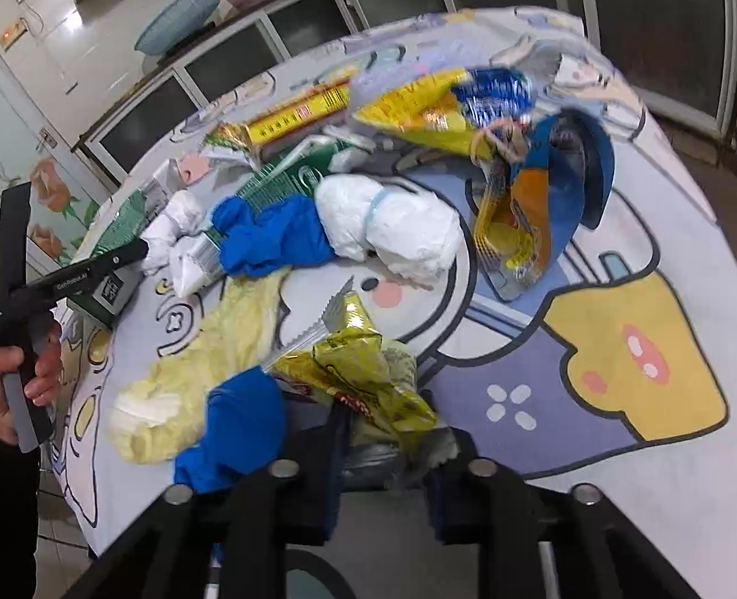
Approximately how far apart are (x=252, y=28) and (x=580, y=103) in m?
1.654

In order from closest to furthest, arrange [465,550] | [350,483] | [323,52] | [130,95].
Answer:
[465,550]
[350,483]
[323,52]
[130,95]

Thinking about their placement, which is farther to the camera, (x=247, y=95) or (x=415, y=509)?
(x=247, y=95)

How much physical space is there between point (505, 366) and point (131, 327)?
0.290m

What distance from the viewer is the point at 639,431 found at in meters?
0.091

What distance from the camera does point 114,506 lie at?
0.152 meters

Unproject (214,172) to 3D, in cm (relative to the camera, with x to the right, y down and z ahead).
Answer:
(-17.8, -14.6, 35.9)

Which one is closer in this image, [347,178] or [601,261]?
[601,261]

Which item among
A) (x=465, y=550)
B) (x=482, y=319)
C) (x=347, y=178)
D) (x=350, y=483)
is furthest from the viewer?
(x=347, y=178)

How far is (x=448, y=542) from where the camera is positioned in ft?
0.210

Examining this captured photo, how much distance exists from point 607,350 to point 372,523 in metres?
0.113

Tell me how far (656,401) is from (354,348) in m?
0.117

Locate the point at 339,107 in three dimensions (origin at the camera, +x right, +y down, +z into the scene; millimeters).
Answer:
(-26, -166, 270)

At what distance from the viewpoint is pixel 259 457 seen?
12.0cm

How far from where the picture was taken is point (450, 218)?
0.514 ft

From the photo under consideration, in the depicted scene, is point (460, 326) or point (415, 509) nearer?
point (415, 509)

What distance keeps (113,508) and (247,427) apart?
0.489ft

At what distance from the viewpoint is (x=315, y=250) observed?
192 millimetres

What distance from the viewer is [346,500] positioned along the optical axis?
11.8 centimetres

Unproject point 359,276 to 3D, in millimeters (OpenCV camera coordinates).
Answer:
(-5, -13, 189)

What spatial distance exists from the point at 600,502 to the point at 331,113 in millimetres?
308

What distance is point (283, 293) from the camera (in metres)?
0.203

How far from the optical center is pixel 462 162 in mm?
213
